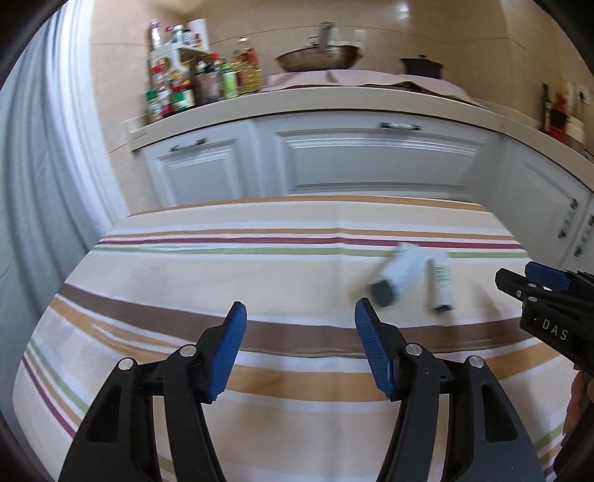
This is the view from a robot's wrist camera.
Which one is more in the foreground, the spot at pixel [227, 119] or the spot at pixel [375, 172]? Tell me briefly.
Closer: the spot at pixel [227, 119]
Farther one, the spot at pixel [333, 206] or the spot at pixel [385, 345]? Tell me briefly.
the spot at pixel [333, 206]
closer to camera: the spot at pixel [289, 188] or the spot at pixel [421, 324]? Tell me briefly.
The spot at pixel [421, 324], it seems.
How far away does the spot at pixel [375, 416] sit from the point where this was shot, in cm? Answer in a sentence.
The camera is 11.7 cm from the spot at pixel [375, 416].
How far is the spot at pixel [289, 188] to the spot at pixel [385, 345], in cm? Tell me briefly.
Around 62.7 cm, point to point.
